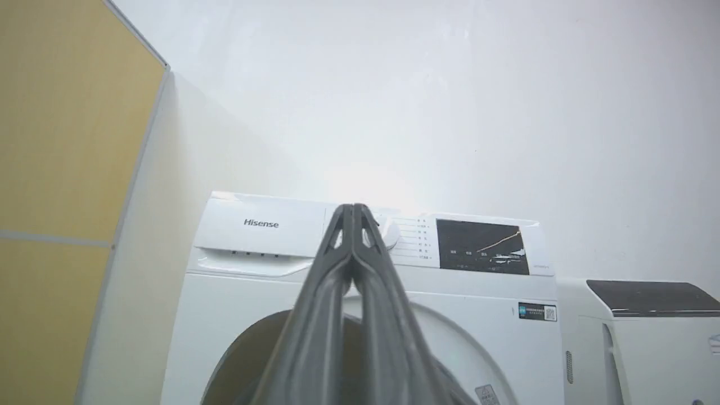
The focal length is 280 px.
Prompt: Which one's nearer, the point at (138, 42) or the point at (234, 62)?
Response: The point at (138, 42).

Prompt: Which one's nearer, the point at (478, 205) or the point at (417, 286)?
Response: The point at (417, 286).

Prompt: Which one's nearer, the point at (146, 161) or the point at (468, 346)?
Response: The point at (468, 346).

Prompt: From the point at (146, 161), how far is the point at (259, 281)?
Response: 80.4 centimetres.

